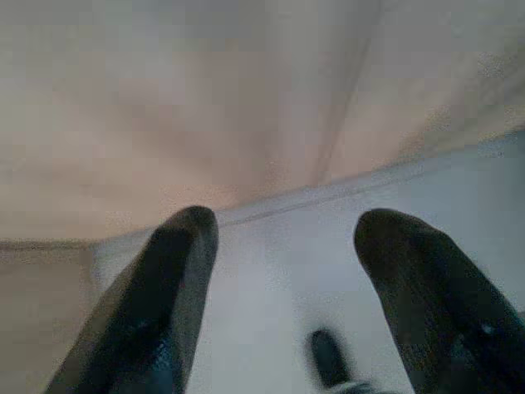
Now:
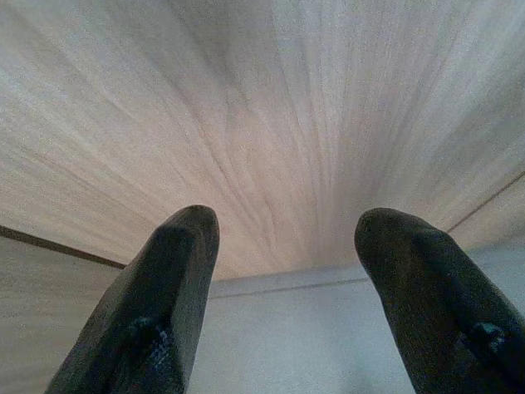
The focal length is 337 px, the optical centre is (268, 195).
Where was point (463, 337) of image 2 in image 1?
on the gripper
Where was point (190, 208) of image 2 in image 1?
on the gripper
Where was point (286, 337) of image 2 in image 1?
hidden
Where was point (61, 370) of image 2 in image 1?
on the gripper
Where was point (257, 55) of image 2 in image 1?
out of view
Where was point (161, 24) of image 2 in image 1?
out of view
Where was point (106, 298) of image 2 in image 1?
on the gripper
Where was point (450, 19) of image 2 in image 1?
out of view
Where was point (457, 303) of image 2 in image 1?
on the gripper
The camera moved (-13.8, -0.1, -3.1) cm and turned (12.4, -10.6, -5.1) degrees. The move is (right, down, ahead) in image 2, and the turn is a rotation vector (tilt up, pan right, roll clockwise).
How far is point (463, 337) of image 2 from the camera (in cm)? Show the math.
Same point in image 1: it moves with the camera, so can't triangulate
Estimated depth ≈ 5.7 cm
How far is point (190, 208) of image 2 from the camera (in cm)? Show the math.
Same point in image 1: it moves with the camera, so can't triangulate
Estimated depth ≈ 9.6 cm
